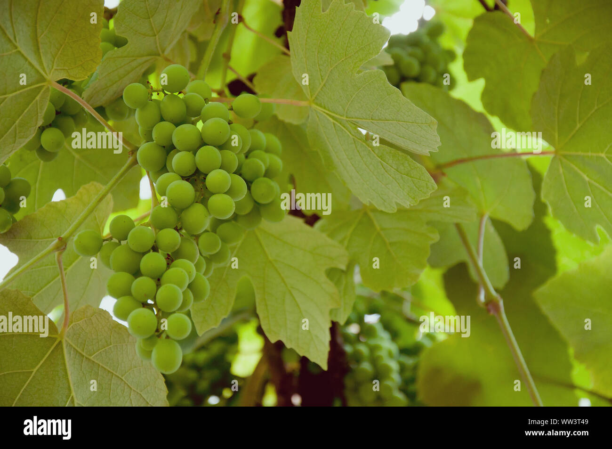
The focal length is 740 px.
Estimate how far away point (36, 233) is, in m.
0.646
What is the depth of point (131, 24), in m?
0.579
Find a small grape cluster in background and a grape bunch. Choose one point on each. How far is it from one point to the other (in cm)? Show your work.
Small grape cluster in background: at (418, 56), depth ≈ 86.4 cm
Grape bunch: at (371, 364), depth ≈ 90.2 cm
Gap in the image plane ≈ 37.2 cm
Depth gap = 90.2 - 86.4 = 3.8 cm
Straight-line distance = sqrt(gap in the image plane^2 + depth gap^2) = sqrt(37.2^2 + 3.8^2) = 37.4 cm
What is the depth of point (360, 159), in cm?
60.8
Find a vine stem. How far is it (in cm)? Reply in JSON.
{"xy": [500, 316], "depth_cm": 76.0}
